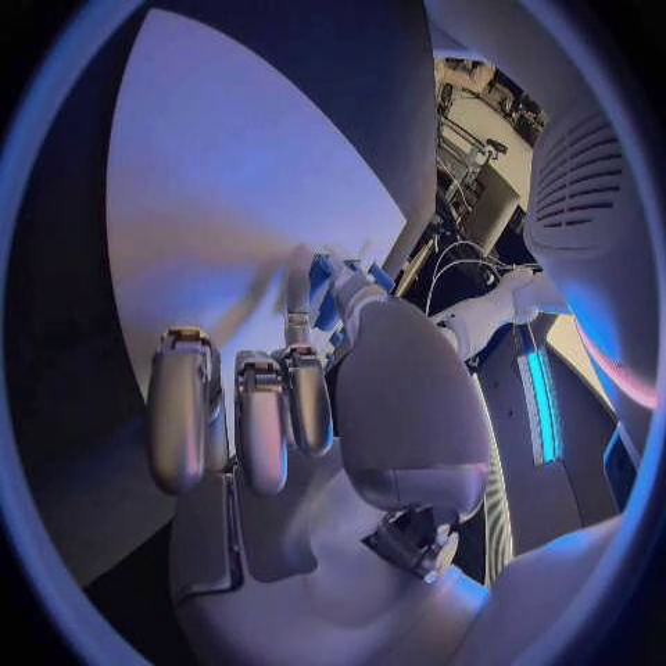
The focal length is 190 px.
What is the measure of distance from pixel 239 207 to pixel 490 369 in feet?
10.740

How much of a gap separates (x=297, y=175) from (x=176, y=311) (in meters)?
0.084

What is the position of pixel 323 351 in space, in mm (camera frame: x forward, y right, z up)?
(347, -9, -28)

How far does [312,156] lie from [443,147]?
1895 mm

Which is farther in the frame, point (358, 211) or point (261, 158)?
point (358, 211)

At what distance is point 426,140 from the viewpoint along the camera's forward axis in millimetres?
177

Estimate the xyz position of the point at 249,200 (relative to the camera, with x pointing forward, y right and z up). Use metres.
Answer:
(0.074, -0.037, 0.050)

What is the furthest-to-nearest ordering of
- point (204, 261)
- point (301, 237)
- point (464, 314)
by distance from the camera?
point (464, 314)
point (301, 237)
point (204, 261)

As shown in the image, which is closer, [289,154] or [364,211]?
[289,154]

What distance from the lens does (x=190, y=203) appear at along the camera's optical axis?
0.053 m

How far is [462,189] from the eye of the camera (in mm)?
1050

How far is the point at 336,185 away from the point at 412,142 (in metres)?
0.131

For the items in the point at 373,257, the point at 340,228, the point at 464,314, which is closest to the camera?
the point at 340,228

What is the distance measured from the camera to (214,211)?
0.208 feet

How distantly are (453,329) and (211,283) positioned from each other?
452 mm

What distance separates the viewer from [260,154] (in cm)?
6.3

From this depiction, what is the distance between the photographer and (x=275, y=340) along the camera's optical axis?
0.177 m

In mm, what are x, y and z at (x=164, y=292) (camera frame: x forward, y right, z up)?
(62, -72, 14)

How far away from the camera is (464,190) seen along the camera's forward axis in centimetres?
104.4

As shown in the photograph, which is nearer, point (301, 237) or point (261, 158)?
point (261, 158)

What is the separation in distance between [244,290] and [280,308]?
0.157 ft

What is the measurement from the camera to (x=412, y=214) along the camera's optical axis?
33.0cm

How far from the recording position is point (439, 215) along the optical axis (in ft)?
2.031
